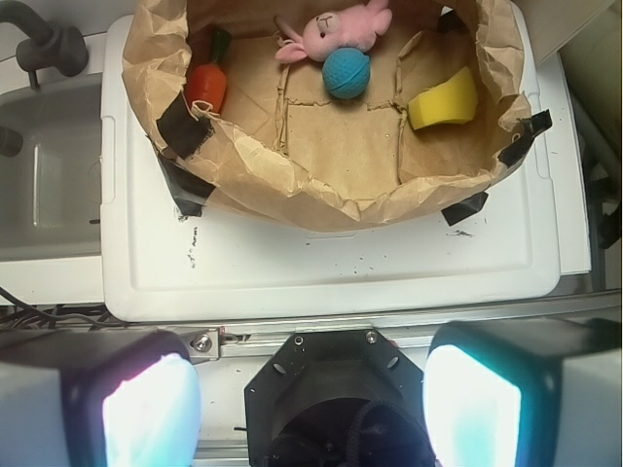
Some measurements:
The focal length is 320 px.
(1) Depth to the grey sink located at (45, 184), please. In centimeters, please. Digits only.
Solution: 31.6
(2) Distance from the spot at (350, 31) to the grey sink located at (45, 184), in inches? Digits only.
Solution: 13.1
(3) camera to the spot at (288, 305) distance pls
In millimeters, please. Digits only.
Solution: 279
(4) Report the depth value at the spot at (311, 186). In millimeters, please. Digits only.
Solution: 163
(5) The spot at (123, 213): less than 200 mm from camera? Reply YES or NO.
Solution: NO.
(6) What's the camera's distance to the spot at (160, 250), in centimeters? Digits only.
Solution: 28.7
